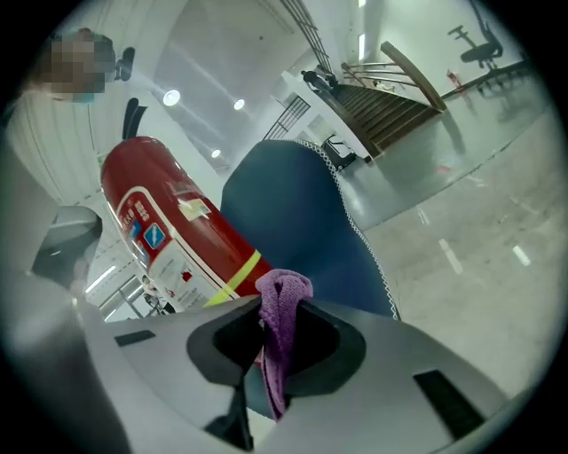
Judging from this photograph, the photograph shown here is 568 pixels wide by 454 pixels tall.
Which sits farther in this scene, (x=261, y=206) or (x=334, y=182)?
(x=261, y=206)

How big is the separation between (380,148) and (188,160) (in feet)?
7.548

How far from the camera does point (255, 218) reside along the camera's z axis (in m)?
0.416

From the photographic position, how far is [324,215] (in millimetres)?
316

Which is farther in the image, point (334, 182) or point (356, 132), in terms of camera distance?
point (356, 132)

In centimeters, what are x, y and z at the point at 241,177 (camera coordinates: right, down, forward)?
(-12.8, -16.7, 41.1)

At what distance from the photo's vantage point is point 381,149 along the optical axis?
150.0 cm

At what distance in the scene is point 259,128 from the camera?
205.10 inches

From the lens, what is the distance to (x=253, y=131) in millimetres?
5356

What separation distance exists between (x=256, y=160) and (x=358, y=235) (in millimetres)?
345

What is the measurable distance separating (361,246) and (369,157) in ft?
6.654

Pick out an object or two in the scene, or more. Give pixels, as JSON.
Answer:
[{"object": "chair", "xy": [293, 205]}, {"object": "cloth", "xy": [281, 310]}]

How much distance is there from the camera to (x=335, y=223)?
1.024 ft

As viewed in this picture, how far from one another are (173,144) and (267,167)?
0.886 m

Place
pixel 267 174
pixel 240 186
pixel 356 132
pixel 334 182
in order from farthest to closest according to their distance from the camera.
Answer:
pixel 356 132 > pixel 240 186 > pixel 267 174 > pixel 334 182

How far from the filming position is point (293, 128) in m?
4.787

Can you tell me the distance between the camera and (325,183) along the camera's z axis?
0.913 feet

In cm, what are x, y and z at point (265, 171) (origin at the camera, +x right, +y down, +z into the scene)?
(-4.3, -15.9, 35.3)
